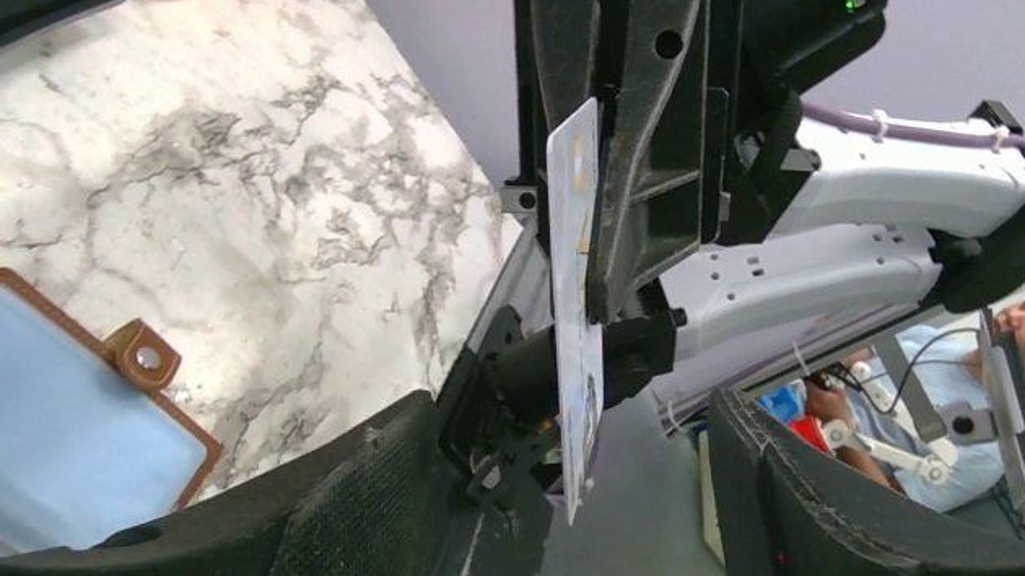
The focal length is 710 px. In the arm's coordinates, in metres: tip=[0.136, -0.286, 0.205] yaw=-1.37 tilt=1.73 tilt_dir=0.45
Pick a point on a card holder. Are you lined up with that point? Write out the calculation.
Card holder: pixel (59, 453)
Going straight down, the gripper lands at: (571, 404)
Error right in the image ≈ -0.037 m
Error up in the image ≈ 0.060 m (measured in the arm's xy plane; from this camera angle, the point appears below the landing spot)
Image right, in the arm's axes = (cos(yaw), sin(yaw)) = (cos(-1.37), sin(-1.37)) = (0.199, -0.980)
Image up, in the arm's axes = (-sin(yaw), cos(yaw)) = (0.980, 0.199)
Move = error right × image right + error up × image up = -0.037 × (0.199, -0.980) + 0.060 × (0.980, 0.199) = (0.051, 0.048) m
Target = tip + move = (0.136, -0.286) + (0.051, 0.048) = (0.187, -0.238) m
Length of the move = √(0.051² + 0.048²) = 0.070 m
Lined up (within 0.02 m)? 0.070 ≥ 0.02, so no
